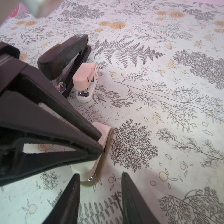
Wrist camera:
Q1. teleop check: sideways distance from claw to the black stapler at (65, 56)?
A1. About 5.2 cm left, I think.

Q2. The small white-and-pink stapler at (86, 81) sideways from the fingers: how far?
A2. Around 1.8 cm left.

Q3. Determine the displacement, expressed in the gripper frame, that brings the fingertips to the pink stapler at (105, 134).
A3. Roughly 0.8 cm right, 0.1 cm up and 5.2 cm forward.

